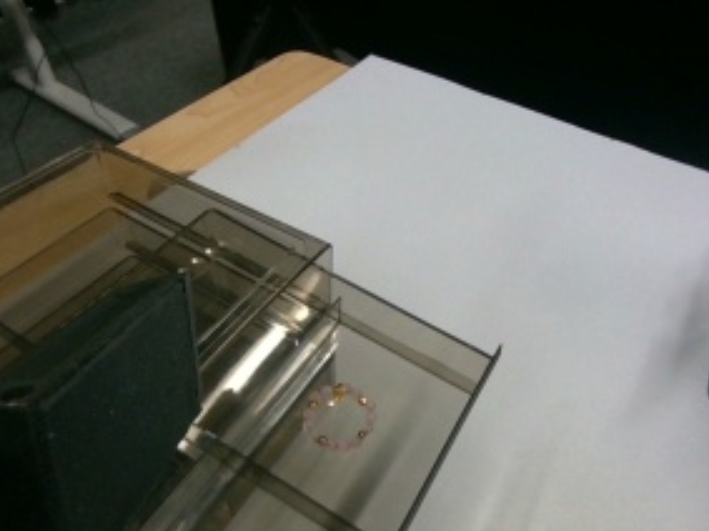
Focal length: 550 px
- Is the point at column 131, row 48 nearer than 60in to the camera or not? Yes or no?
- no
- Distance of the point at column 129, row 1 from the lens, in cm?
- 213.2cm
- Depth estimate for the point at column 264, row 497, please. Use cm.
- 19.2cm
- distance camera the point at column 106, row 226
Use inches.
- 11.2in
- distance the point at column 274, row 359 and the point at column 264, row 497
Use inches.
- 1.9in
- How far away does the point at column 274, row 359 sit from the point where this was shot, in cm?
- 21.0cm
